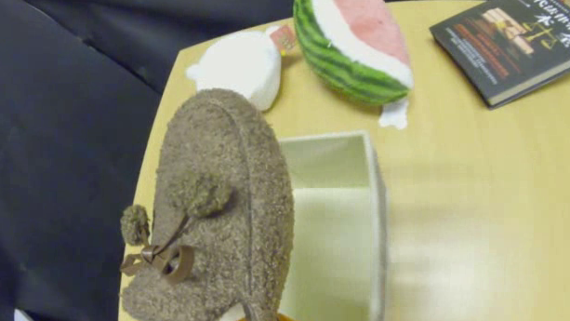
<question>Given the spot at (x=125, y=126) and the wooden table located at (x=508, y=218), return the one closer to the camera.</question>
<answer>The wooden table located at (x=508, y=218).</answer>
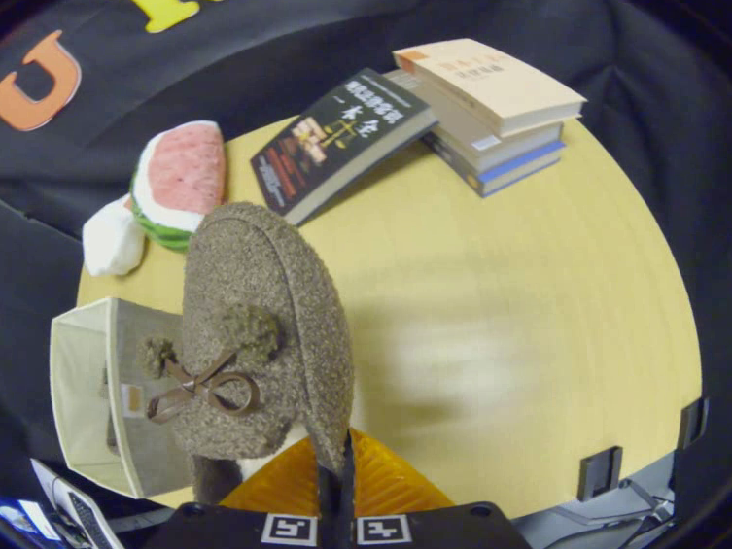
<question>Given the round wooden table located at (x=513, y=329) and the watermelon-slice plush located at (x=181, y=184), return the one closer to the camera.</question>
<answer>The round wooden table.</answer>
